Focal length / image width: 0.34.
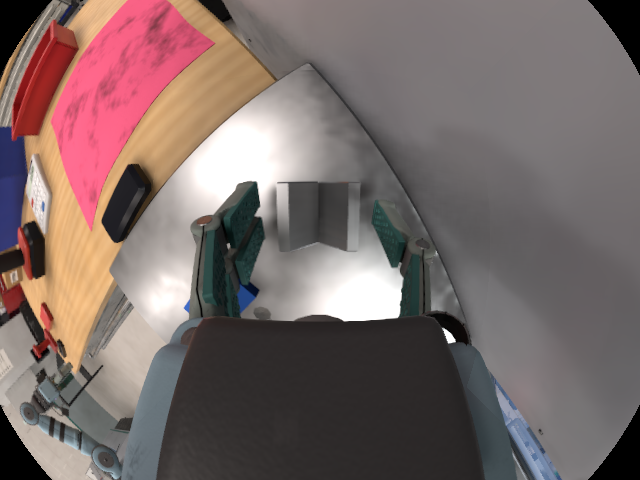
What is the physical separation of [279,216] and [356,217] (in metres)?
0.047

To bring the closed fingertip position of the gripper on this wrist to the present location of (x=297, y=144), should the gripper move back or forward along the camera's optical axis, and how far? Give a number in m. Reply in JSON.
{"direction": "forward", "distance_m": 0.023}

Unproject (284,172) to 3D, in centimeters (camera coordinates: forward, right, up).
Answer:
(16.1, -2.7, 5.2)

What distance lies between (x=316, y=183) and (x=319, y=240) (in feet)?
0.132

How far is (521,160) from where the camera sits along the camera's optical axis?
0.043 metres

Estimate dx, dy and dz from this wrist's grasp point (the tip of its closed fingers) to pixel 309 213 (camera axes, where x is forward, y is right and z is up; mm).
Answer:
(11, -5, 6)

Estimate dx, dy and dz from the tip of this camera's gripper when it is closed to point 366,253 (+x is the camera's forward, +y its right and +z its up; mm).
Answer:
(47, 41, -23)

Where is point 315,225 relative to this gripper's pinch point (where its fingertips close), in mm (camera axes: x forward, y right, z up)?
(17, -1, -1)

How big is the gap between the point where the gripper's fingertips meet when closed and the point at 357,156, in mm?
67

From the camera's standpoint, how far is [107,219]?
0.511ft

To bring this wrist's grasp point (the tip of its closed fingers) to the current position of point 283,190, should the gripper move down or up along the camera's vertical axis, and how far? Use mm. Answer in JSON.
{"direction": "up", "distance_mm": 18}

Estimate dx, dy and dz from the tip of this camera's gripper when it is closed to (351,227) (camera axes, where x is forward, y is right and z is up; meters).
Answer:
(0.000, 0.021, -0.004)

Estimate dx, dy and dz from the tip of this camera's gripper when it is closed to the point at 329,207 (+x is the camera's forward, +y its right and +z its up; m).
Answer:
(0.008, 0.008, 0.010)

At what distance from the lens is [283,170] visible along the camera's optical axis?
160 mm

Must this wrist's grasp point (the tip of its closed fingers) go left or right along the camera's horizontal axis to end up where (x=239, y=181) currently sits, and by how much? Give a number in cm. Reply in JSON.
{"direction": "left", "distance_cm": 6.3}

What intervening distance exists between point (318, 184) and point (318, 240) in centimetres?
4.0

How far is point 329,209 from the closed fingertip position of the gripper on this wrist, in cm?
1.5

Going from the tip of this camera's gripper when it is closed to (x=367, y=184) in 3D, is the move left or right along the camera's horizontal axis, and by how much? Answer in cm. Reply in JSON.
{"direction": "right", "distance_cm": 3.9}

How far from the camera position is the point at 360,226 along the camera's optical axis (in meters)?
0.173

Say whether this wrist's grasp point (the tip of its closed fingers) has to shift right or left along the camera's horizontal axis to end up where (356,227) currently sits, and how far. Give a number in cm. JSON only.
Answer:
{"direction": "right", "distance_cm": 2.4}
